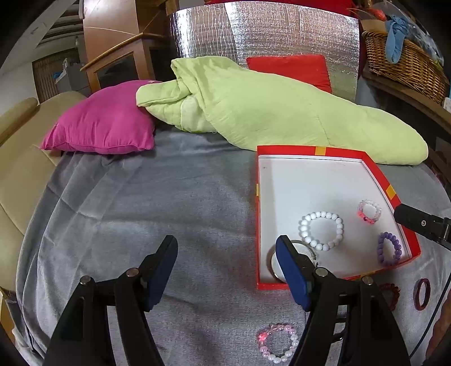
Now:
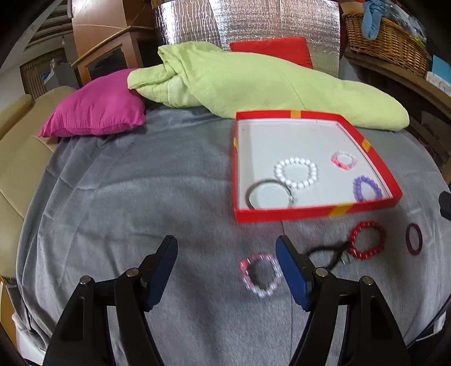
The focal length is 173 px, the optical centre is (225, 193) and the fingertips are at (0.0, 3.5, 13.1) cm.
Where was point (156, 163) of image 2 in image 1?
[166, 202]
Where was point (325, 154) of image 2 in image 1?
[350, 204]
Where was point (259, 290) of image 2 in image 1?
[274, 357]
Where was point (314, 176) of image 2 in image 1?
[340, 235]
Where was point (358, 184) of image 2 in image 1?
[380, 242]
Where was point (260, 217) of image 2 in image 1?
[282, 286]
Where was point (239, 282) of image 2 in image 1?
[256, 350]
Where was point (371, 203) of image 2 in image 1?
[392, 266]
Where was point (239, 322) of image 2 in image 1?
out of view
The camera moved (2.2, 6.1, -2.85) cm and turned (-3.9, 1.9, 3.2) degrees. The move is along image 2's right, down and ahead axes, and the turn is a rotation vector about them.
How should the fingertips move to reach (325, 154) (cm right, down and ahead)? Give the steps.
Same point in image 1: (350, 204)
Lens distortion: too large to triangulate
Depth by eye ≈ 27.0 cm
Right of the camera ≈ 18.0 cm
Down from the camera ≈ -7.0 cm
Offset = (right, down, depth) - fingertips = (18.0, -7.0, 27.0) - (0.0, 3.5, 13.1) = (18.0, -10.5, 13.9) cm
Would closing now pinch that exact spot? no
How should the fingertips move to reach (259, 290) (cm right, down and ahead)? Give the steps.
Same point in image 1: (274, 357)
Lens distortion: too large to triangulate
Depth by eye ≈ 15.4 cm
Right of the camera ≈ 3.4 cm
Down from the camera ≈ 9.8 cm
Offset = (right, down, depth) - fingertips = (3.4, 9.8, 15.4) - (0.0, 3.5, 13.1) = (3.4, 6.3, 2.3) cm
Would closing now pinch that exact spot? no
